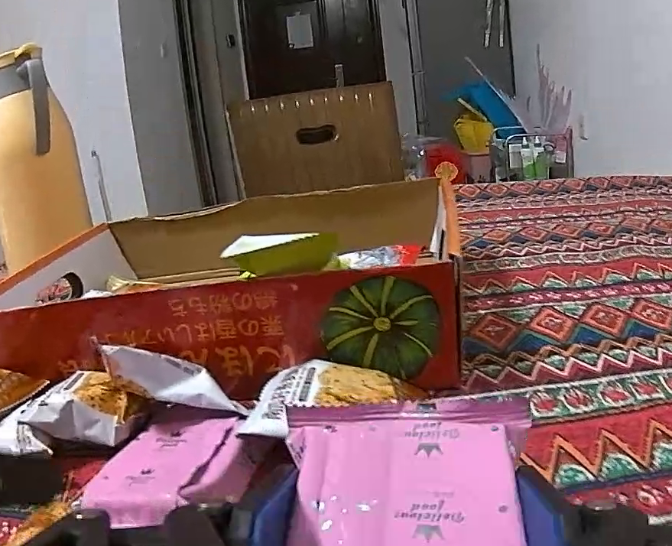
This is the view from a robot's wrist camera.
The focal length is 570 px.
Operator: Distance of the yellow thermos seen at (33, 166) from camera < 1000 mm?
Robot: Yep
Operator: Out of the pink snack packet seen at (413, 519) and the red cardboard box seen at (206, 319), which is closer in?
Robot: The pink snack packet
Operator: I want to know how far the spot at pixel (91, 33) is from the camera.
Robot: 263.3 cm
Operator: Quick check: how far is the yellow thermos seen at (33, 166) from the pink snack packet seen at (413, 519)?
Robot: 71.5 cm
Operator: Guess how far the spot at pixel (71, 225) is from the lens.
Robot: 71.7 cm
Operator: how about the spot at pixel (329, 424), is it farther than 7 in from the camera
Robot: Nope
